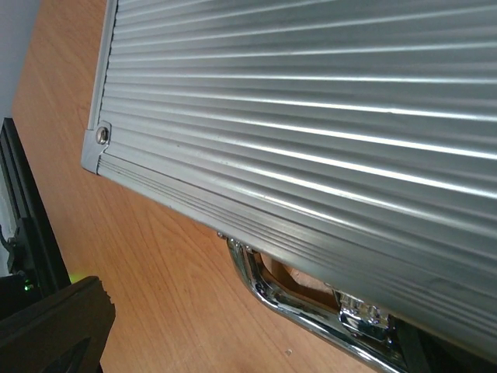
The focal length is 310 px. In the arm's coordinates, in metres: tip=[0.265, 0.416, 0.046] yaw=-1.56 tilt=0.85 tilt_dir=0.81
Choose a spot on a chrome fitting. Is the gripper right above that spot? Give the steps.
Chrome fitting: at (363, 315)
Spot straight below the gripper: (307, 278)
Gap right in the picture: about 0.025 m
Gap up in the picture: about -0.008 m
Picture right, in the arm's axes = (cos(yaw), sin(yaw)) = (cos(-1.56), sin(-1.56)) = (0.011, -1.000)
Picture up, in the arm's axes = (-sin(yaw), cos(yaw)) = (1.000, 0.011)
Move = gap right * picture right + gap up * picture up = 0.025 * (0.011, -1.000) + (-0.008) * (1.000, 0.011) = (-0.008, -0.025) m
Target = tip + move = (0.265, 0.416) + (-0.008, -0.025) = (0.257, 0.391) m
Distance to move = sqrt((-0.008)^2 + (-0.025)^2) = 0.026 m
Lined up (within 0.02 m)? 0.026 >= 0.02, so no
